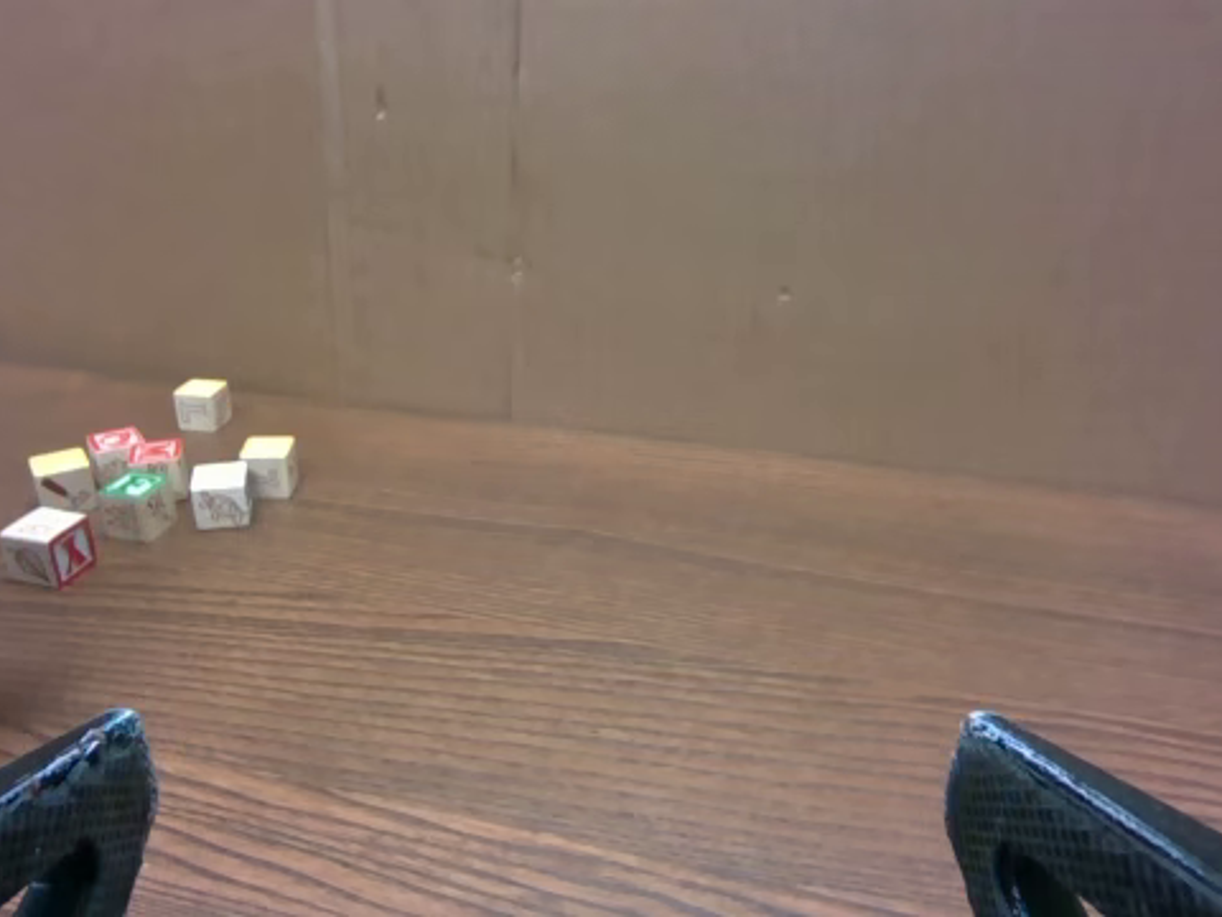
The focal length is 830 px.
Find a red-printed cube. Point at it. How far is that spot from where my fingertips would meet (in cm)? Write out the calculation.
Where the fingertips would meet: pixel (543, 758), depth ≈ 9.5 cm
Red-printed cube: pixel (47, 546), depth ≈ 42.3 cm
Forward = object depth − fingertip depth = 42.3 − 9.5 = 32.8 cm
Right of the fingertips ≈ -25.6 cm
Down from the fingertips ≈ 1.2 cm
Distance = √(forward² + right² + down²) = √(32.8² + (-25.6)² + 1.2²) = 41.6 cm
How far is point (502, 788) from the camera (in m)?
0.324
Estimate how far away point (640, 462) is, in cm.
59.2
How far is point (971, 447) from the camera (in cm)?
57.9
